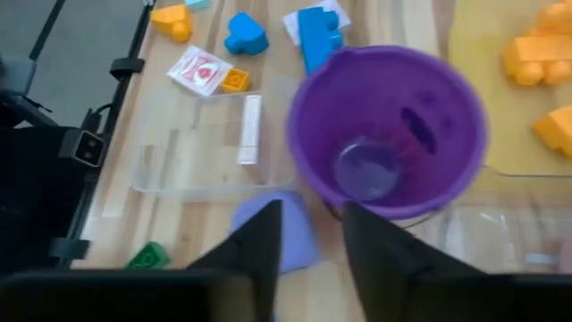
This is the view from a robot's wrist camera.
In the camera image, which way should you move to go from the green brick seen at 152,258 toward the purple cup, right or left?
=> right
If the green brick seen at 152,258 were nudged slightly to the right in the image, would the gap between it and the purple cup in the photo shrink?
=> yes
